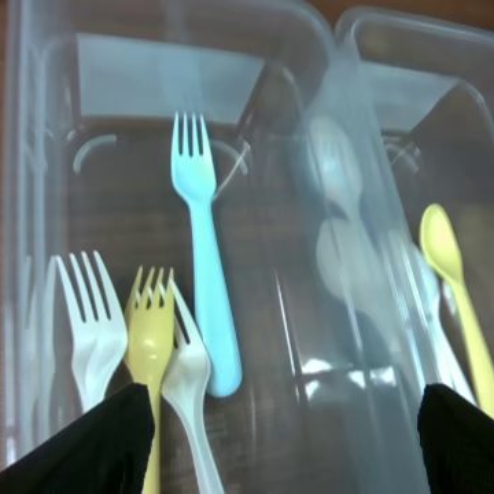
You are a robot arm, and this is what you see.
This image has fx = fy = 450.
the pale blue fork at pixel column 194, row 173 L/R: Left.
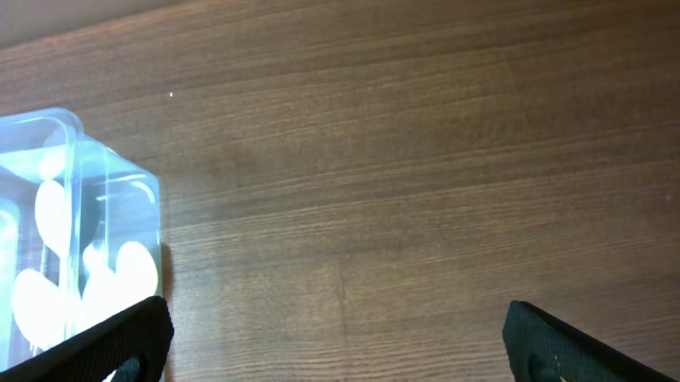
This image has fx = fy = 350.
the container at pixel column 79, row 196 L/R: Left.
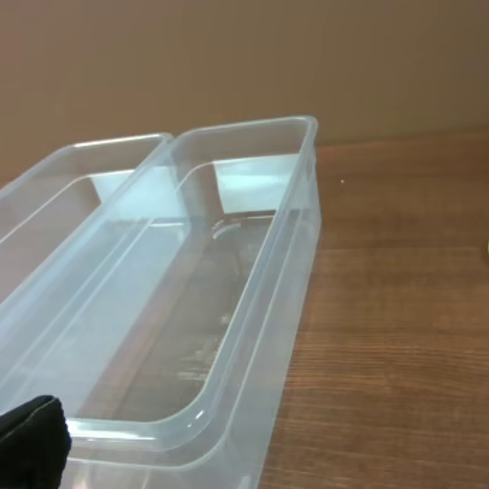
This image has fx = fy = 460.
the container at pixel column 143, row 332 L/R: Left.
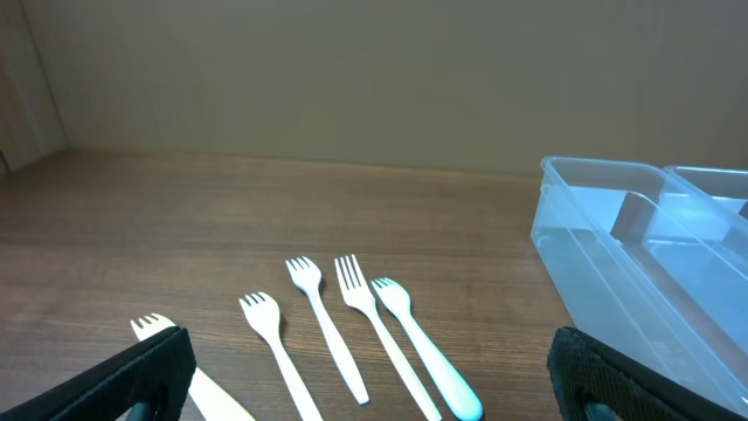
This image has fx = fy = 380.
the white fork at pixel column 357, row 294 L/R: Left.
